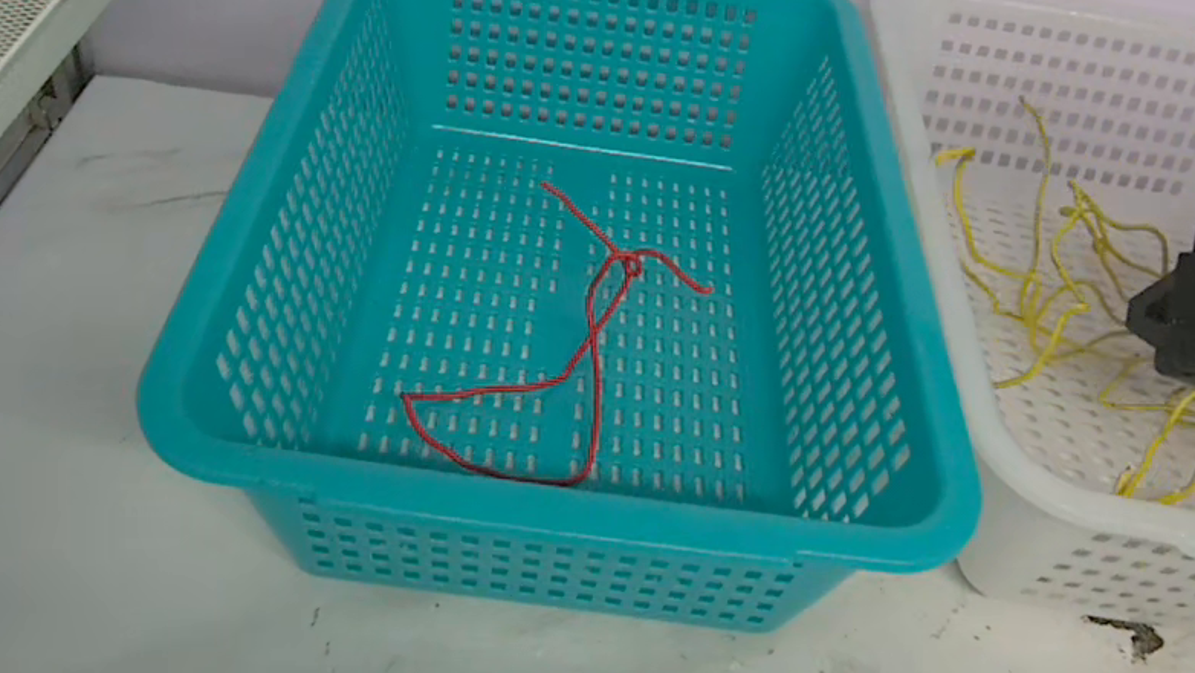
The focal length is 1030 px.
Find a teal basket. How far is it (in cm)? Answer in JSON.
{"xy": [501, 63], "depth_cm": 57.7}
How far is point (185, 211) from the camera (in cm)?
52.7
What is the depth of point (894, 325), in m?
0.381
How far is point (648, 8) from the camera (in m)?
0.560
